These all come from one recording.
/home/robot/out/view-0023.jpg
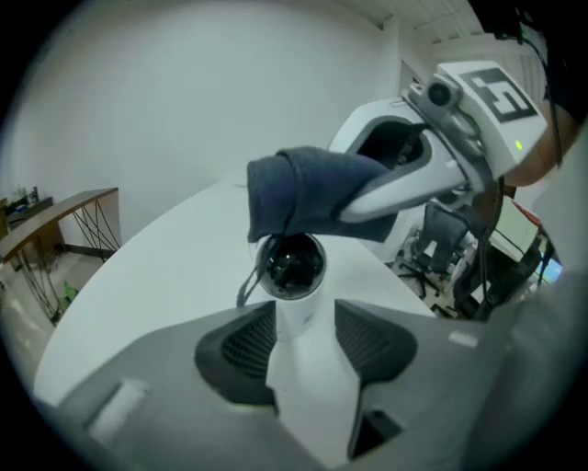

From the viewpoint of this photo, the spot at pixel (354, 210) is 99 mm away.
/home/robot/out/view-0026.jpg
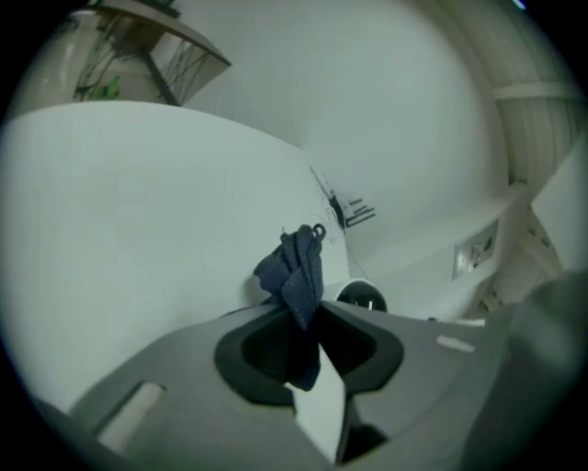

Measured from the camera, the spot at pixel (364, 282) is 129 mm away.
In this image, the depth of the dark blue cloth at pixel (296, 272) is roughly 99 mm.
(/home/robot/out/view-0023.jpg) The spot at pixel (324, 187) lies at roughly 89 mm from the camera.
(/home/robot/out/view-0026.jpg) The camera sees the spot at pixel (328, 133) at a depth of 775 mm.
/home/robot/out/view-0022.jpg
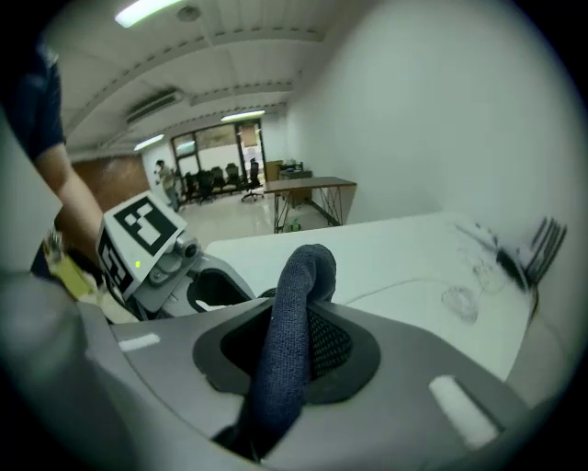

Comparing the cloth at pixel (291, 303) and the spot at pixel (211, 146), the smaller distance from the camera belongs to the cloth at pixel (291, 303).
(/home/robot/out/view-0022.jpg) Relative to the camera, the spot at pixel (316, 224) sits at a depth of 2112 mm.
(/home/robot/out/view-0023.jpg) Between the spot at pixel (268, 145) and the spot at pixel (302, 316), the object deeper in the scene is the spot at pixel (268, 145).
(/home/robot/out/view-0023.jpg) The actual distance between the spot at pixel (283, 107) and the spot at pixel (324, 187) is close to 1028 mm.
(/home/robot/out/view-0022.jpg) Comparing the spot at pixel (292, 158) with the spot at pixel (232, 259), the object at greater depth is the spot at pixel (292, 158).
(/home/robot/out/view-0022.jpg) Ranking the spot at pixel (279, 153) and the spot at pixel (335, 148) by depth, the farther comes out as the spot at pixel (279, 153).
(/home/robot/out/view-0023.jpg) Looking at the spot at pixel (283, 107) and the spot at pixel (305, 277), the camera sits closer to the spot at pixel (305, 277).
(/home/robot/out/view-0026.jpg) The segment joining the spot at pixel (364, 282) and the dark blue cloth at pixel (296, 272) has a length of 78 mm.
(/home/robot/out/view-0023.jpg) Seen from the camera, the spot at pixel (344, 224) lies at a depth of 110 mm.
